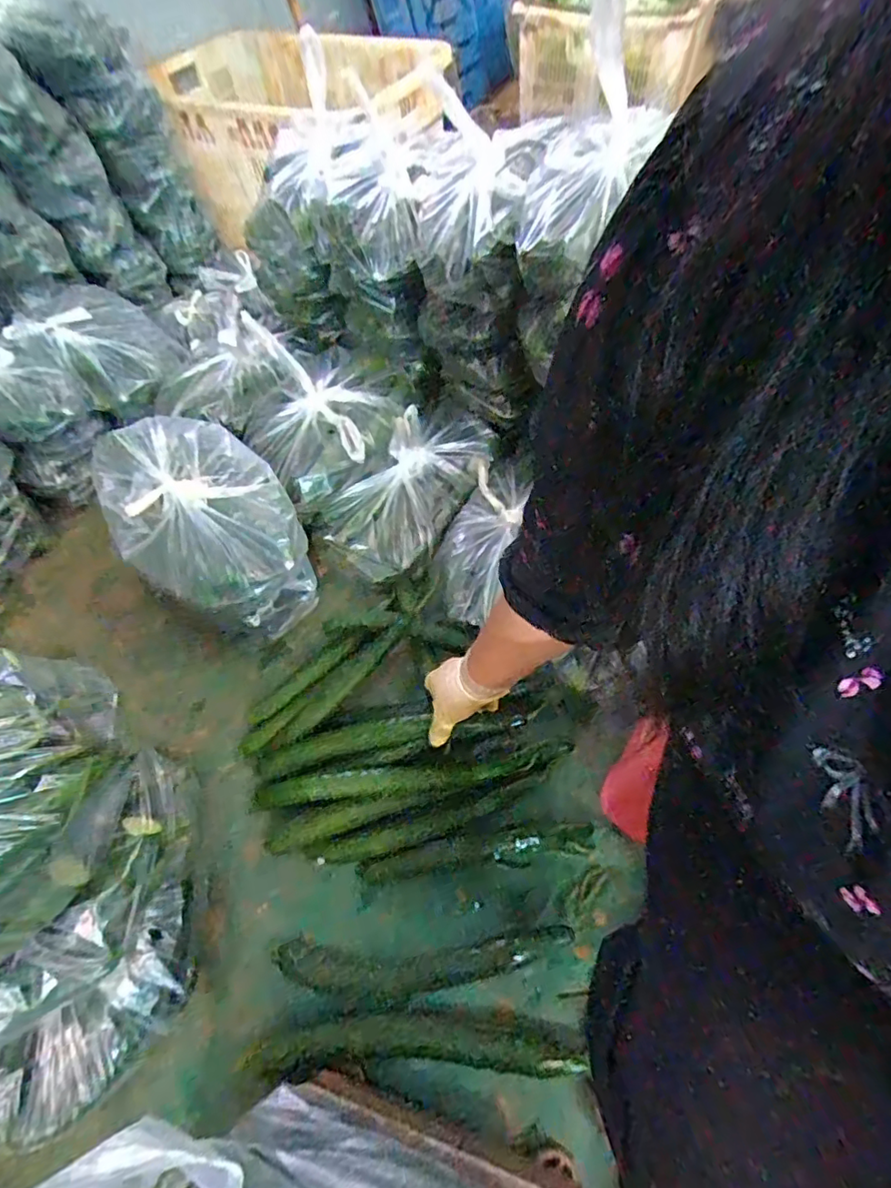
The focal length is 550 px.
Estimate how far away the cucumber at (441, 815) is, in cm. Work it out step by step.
Opposite edges: (310, 856), (544, 771)
Real span ≈ 30.7 cm
Span in the image = sqrt((544 - 310)^2 + (856 - 771)^2) = 249 px
Depth = focal length * real span / span in the image = 550 * 30.7 / 249 = 67.8 cm
